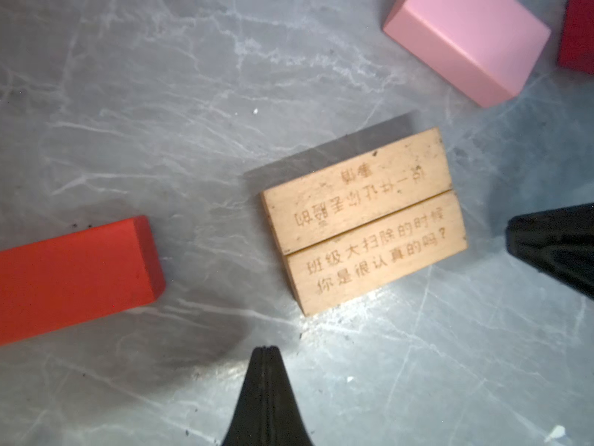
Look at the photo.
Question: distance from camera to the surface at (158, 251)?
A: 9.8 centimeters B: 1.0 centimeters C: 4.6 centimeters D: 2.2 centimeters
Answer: A

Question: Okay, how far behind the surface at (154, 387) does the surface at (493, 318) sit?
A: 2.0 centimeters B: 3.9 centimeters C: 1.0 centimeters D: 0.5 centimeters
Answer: B

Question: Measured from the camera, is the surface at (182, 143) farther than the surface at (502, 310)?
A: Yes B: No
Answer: B

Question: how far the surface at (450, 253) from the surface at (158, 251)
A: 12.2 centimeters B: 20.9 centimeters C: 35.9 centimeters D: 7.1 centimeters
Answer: A

